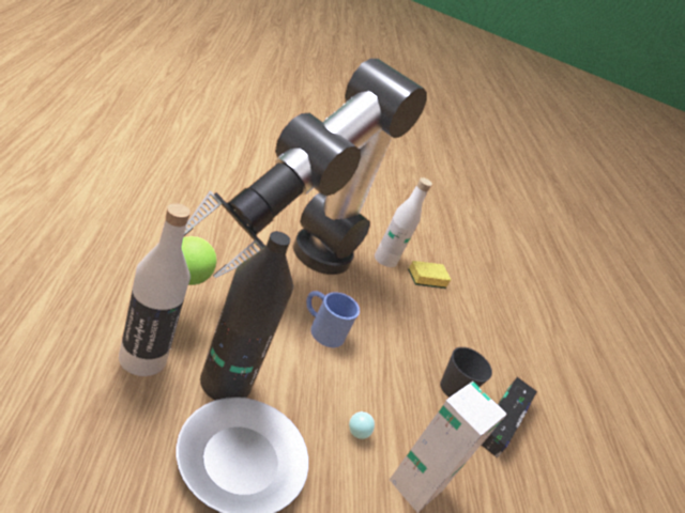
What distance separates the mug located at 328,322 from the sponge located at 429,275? 15.2 inches
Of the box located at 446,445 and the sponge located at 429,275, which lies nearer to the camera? the box
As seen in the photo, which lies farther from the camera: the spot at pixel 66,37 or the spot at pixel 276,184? the spot at pixel 66,37
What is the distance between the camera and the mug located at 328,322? 43.1 inches
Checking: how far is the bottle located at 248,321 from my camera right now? 32.8 inches
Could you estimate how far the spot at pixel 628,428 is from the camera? 49.7 inches
